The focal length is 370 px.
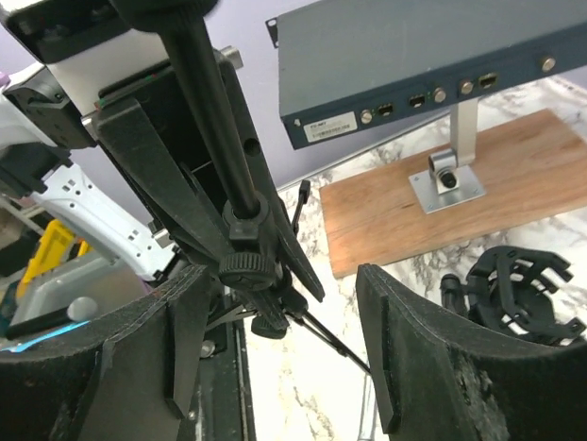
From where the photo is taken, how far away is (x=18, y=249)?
2.385 m

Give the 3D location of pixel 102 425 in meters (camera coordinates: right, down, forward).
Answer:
(-0.036, 0.038, 0.069)

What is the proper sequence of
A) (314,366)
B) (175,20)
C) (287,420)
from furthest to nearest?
(314,366) > (287,420) > (175,20)

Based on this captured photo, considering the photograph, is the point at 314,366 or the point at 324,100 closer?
the point at 324,100

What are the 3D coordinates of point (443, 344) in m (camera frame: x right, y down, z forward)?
(0.027, 0.023, 0.067)

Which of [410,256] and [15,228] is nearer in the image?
[410,256]

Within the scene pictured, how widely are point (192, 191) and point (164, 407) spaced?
97mm

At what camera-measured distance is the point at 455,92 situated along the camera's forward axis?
33.9cm

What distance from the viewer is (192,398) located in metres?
0.563

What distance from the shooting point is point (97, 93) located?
0.168 meters

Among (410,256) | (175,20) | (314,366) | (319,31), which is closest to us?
(175,20)

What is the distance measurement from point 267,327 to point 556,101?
0.735 metres

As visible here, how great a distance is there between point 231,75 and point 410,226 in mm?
495

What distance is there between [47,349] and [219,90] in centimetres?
6.7

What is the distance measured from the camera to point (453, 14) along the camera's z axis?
0.378 metres

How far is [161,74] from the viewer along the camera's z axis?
16.4 cm

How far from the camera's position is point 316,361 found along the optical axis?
528mm

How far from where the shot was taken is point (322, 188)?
2.477 ft

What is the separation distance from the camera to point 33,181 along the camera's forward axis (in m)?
0.450

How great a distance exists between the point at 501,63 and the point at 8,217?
2.845 metres

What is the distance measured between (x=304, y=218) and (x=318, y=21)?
35.9cm

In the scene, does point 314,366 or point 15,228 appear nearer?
point 314,366

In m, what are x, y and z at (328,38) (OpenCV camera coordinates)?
(0.042, -0.215, 0.436)
